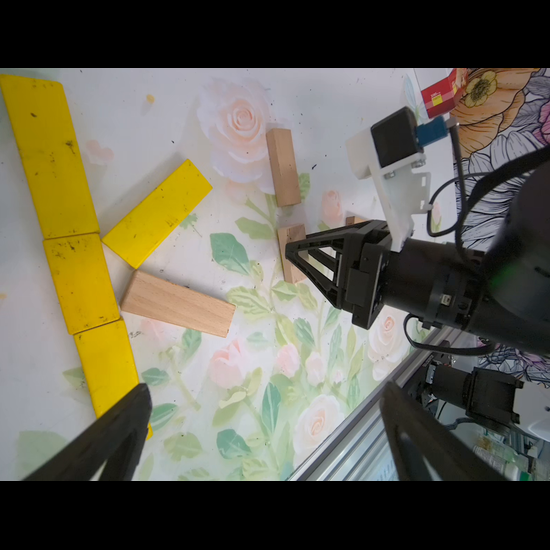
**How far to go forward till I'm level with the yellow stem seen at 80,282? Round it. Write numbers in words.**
Seven centimetres.

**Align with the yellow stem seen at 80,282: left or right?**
Left.

